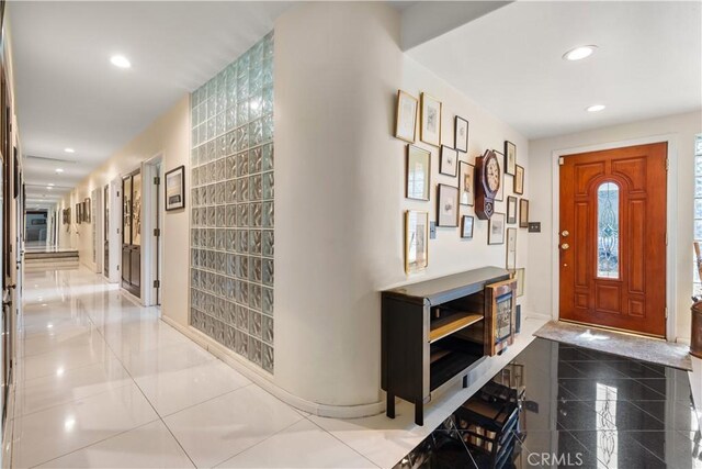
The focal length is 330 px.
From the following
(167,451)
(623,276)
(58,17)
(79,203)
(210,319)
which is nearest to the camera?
(167,451)

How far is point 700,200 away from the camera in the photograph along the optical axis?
3273 mm

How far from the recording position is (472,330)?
2473 mm

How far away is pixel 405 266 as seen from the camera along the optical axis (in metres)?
2.23

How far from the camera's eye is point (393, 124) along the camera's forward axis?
6.97ft

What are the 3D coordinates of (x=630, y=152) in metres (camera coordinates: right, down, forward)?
(3.09, -0.91, 3.63)

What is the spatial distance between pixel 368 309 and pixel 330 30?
67.4 inches

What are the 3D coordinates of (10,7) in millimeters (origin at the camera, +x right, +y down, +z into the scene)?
(-2206, -1470, 2129)

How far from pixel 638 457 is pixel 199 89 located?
4314mm

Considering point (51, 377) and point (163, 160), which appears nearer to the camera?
point (51, 377)

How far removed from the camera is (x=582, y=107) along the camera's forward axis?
3.20 m

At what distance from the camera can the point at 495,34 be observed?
6.73 feet

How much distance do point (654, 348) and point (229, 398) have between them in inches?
153

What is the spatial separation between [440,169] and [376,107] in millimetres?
832

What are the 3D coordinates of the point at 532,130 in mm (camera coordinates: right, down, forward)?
(2160, -1240, 3912)

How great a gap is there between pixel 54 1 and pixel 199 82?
1.19m

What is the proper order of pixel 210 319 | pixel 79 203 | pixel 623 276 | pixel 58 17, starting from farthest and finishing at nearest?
pixel 79 203 > pixel 623 276 > pixel 210 319 > pixel 58 17

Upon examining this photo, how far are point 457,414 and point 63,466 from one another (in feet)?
6.88

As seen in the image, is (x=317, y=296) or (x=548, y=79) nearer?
(x=317, y=296)

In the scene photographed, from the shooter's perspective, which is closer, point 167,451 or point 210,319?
point 167,451

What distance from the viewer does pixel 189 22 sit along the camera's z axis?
90.7 inches

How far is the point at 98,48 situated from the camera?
263 cm

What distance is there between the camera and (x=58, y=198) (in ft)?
45.4
